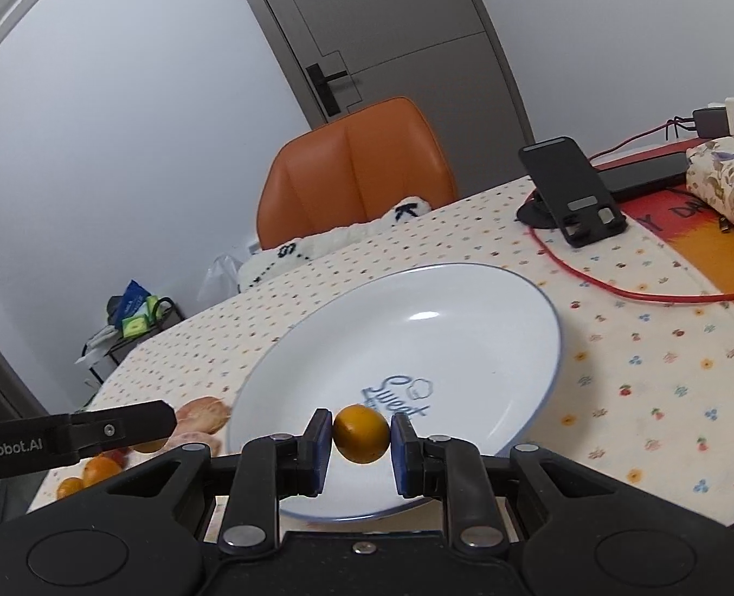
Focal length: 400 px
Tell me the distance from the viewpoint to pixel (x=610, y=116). 94.4 cm
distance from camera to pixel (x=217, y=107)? 151.9 cm
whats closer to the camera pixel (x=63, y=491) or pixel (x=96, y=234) pixel (x=63, y=491)
